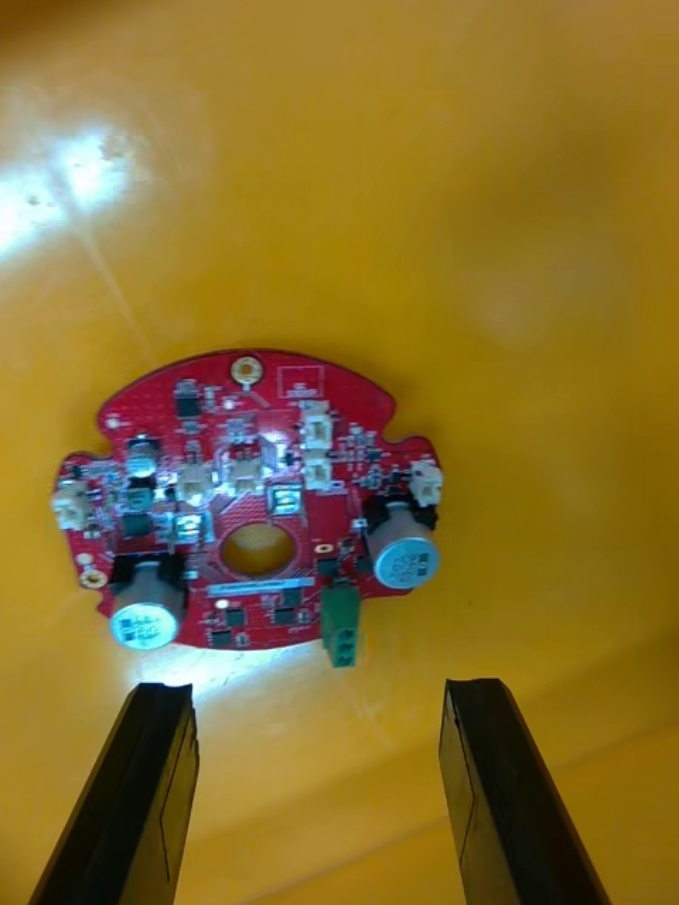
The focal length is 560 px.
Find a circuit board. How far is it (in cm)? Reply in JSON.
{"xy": [255, 502], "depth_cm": 13.4}
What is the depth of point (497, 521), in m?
0.158
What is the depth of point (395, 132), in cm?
11.9
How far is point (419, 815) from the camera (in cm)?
19.8
